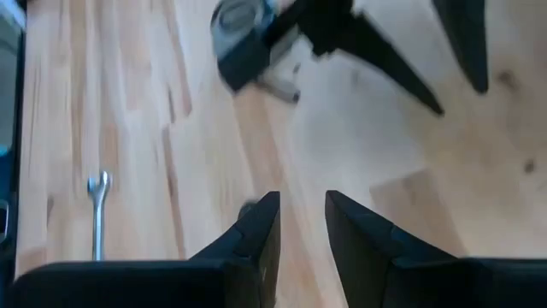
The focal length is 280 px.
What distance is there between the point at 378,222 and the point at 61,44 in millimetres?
504

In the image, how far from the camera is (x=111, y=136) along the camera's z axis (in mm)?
315

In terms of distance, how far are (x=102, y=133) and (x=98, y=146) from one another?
0.016 meters

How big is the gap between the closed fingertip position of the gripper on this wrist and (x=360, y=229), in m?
0.039

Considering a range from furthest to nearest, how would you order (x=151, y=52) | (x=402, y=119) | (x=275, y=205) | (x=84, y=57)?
(x=84, y=57) → (x=151, y=52) → (x=402, y=119) → (x=275, y=205)

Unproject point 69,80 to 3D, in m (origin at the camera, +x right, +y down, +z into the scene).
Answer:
(-0.282, -0.099, 0.370)

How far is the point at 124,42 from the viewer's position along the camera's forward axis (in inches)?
13.66

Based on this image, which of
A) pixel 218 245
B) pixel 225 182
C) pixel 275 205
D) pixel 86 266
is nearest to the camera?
pixel 86 266

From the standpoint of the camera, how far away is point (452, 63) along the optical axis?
20.3 cm

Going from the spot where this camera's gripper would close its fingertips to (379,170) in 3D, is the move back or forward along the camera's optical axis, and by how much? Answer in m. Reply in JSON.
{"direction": "forward", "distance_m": 0.095}

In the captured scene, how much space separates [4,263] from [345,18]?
0.449 metres

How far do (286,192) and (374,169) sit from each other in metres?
0.071

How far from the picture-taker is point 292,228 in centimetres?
21.7

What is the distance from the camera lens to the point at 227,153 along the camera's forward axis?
25.4 cm

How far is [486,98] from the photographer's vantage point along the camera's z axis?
190 millimetres

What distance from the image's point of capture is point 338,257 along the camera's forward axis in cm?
8.9

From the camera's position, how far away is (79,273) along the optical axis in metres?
0.035

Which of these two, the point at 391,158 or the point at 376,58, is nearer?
the point at 376,58

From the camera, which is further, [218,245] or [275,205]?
[275,205]

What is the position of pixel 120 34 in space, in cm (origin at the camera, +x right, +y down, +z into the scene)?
(-20.4, -15.4, 35.3)

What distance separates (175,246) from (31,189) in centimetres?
24.0

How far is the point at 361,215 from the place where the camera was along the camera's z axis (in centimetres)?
8.2

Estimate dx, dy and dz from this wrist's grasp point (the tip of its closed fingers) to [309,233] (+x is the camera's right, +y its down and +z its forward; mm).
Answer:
(13, 42, 103)

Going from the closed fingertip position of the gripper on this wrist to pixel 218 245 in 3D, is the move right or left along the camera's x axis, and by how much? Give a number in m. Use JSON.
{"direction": "left", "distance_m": 0.024}

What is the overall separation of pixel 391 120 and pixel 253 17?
0.473 feet

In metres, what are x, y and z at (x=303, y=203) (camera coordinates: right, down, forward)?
(0.020, 0.038, 0.219)

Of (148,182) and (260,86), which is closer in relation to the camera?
(260,86)
